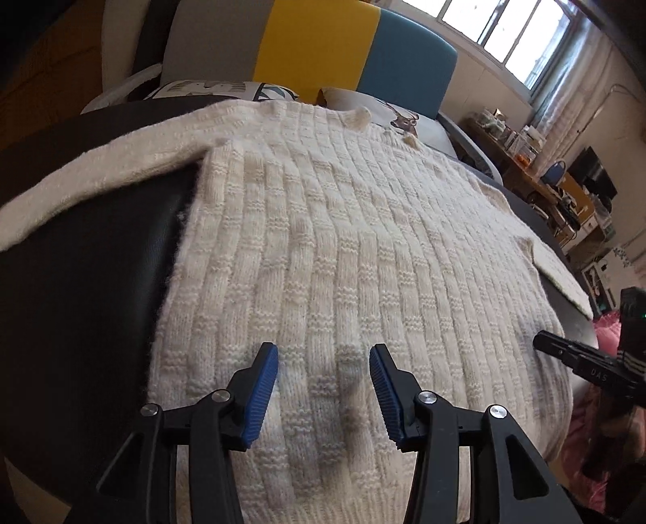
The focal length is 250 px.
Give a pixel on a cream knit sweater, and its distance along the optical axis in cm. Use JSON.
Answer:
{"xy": [346, 250], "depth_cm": 17.3}

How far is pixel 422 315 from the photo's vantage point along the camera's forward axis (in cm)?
16.5

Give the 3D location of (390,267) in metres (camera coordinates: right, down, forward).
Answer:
(0.049, -0.009, 0.178)

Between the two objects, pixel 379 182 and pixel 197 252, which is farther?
pixel 379 182

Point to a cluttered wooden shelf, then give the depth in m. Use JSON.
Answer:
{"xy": [525, 177], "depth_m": 0.763}

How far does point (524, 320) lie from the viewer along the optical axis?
21.1 cm

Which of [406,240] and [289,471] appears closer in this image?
[289,471]

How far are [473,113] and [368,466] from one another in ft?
5.254

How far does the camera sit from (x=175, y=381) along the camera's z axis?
100 millimetres

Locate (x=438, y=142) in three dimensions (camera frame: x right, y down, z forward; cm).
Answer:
(39.6, -47.5, 69.3)

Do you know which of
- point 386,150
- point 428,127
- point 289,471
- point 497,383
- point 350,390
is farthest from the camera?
point 428,127

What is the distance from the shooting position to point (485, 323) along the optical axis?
184 millimetres

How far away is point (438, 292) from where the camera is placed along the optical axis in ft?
0.598

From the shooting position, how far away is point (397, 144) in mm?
318

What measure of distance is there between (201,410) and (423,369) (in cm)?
12.8

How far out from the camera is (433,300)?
0.579 ft

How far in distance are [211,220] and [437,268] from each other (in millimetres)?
182

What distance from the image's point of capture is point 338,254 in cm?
17.0

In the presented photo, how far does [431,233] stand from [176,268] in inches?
8.52
